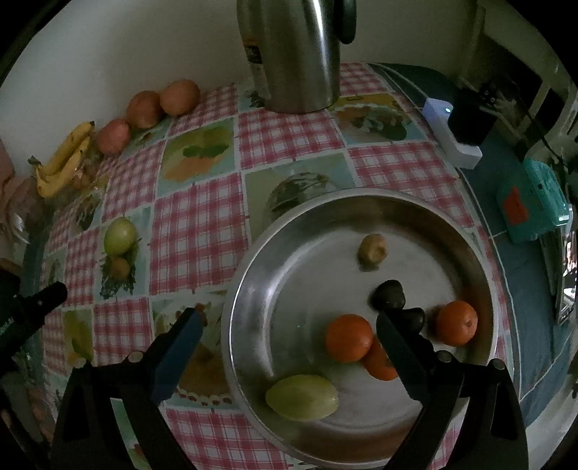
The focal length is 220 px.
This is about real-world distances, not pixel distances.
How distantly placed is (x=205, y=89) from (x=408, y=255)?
0.44 m

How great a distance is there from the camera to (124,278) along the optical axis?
0.682 feet

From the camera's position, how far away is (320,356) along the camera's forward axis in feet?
0.54

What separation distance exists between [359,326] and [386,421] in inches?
4.02

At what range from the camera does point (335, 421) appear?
0.465 feet

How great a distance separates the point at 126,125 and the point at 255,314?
1.383ft

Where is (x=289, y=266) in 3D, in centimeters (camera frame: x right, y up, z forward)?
(0.2, -1.6, 18.9)

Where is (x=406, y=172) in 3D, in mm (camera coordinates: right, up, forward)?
(132, 84, 211)

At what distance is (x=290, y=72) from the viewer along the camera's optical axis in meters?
0.21

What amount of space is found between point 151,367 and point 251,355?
0.361 feet

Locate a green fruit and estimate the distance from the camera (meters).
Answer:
[302, 397], 0.128 meters

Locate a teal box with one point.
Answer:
(531, 203)

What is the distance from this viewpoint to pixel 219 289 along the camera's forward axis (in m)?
0.20

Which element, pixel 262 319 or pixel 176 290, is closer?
pixel 262 319

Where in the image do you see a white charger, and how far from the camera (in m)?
(449, 136), 0.195 m

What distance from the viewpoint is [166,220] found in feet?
0.76

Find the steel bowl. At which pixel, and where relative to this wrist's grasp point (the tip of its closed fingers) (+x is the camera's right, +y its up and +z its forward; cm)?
(249, 289), offset (-3.1, 0.4, 4.0)

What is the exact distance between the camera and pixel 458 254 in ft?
0.51

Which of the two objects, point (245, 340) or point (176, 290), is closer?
point (245, 340)

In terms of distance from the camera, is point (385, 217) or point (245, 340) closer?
point (245, 340)

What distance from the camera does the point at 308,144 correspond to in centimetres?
23.9
